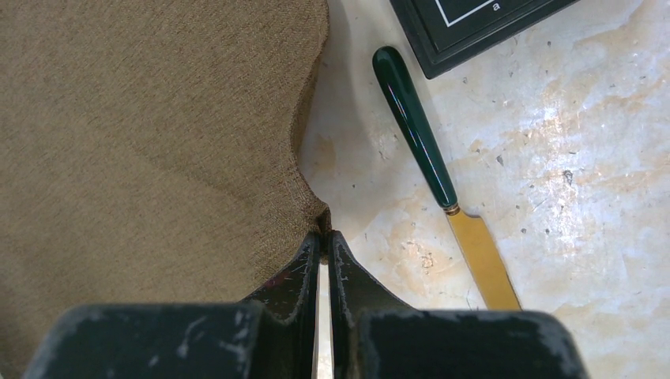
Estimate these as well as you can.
Question: Report the depth value at the checkerboard at pixel x=474, y=31.
[A] 23.8 centimetres
[B] 13.5 centimetres
Answer: B

Question: When you look at this photo, can you tell me which of the two, point x=113, y=269 or point x=487, y=166, is positioned farther away from the camera that took it?
[A] point x=487, y=166
[B] point x=113, y=269
Answer: B

Question: Estimate depth: the knife at pixel x=442, y=197.
[A] 3.9 centimetres
[B] 16.7 centimetres
[C] 6.4 centimetres
[D] 10.3 centimetres
Answer: B

Question: Would the napkin at pixel x=150, y=134 be more than 50 centimetres from the camera in this shot?
[A] No
[B] Yes
Answer: A

